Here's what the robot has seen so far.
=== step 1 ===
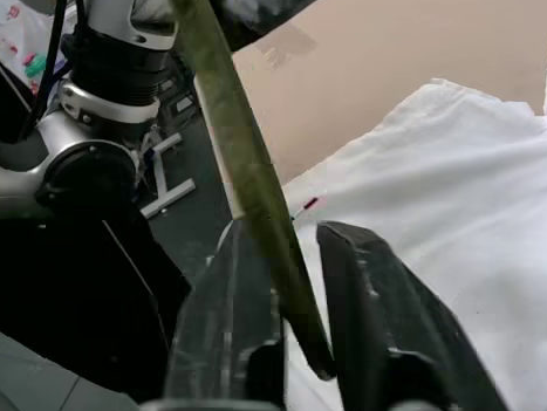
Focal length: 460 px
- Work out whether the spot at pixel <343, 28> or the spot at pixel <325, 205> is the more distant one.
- The spot at pixel <343, 28>.
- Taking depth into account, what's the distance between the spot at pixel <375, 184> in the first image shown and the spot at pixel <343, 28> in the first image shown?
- 287 mm.
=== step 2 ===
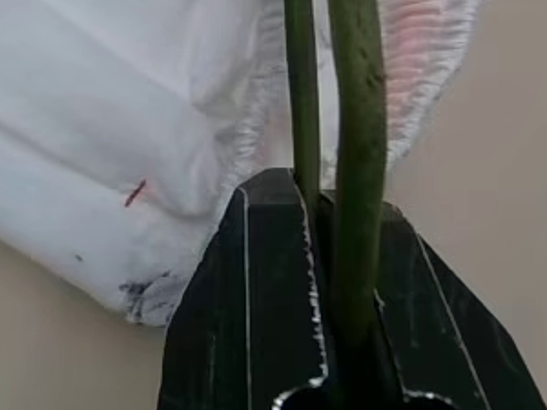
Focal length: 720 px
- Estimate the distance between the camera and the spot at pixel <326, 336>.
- 63 mm.
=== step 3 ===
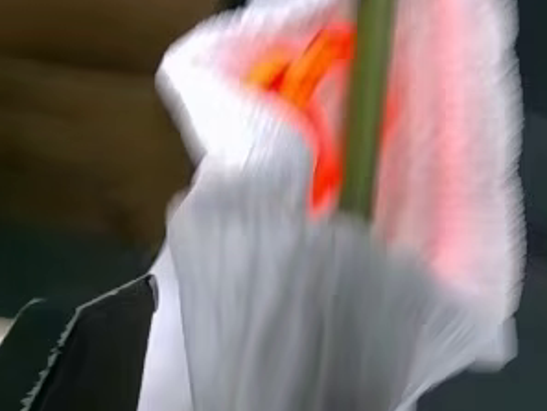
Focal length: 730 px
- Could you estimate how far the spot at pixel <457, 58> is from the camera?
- 130 mm.
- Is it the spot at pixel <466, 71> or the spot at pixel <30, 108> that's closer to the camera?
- The spot at pixel <466, 71>.
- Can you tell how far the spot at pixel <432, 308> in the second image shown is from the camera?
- 67 mm.
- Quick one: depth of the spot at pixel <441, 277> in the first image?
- 282 mm.
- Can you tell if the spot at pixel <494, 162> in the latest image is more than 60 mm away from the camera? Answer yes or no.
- Yes.
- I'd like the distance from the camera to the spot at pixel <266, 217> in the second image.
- 75 mm.
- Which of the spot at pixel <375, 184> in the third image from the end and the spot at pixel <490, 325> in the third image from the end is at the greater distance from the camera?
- The spot at pixel <375, 184> in the third image from the end.
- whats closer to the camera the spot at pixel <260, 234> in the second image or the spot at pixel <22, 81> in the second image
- The spot at pixel <260, 234> in the second image.
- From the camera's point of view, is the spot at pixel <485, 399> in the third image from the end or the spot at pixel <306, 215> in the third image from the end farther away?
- The spot at pixel <306, 215> in the third image from the end.
